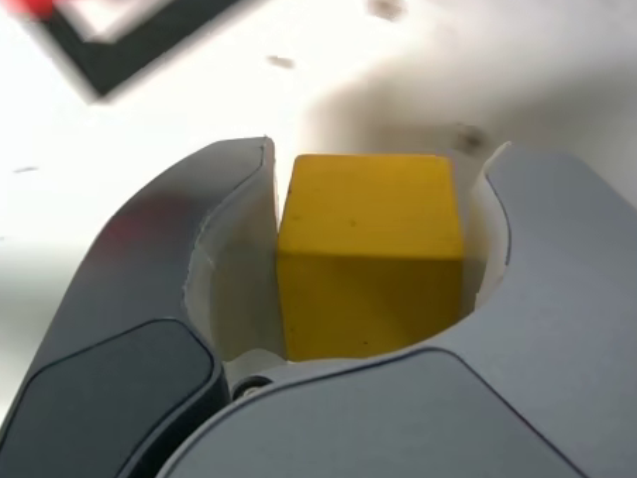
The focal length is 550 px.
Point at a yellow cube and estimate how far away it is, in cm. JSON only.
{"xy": [371, 258], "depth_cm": 11.0}
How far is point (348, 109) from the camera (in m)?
0.193
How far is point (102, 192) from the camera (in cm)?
23.9
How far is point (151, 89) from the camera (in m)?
0.205
